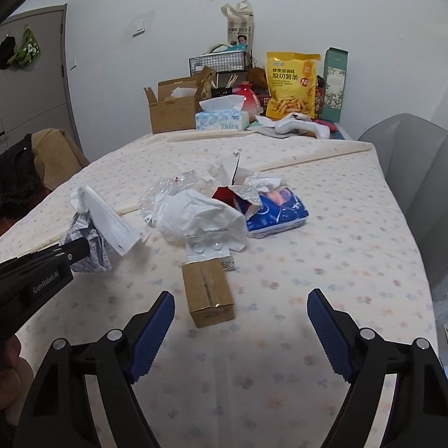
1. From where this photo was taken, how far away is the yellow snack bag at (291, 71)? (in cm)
59.4
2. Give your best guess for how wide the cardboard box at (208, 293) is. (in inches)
1.2
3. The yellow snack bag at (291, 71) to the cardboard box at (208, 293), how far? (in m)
0.809
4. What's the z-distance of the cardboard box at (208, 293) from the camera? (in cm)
14.7
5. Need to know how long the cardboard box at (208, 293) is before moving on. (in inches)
2.0
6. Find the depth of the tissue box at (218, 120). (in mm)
521
